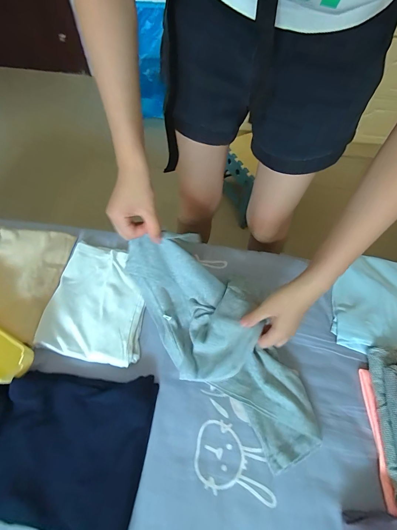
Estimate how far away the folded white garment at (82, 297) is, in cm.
52.7
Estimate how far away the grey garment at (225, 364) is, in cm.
45.2
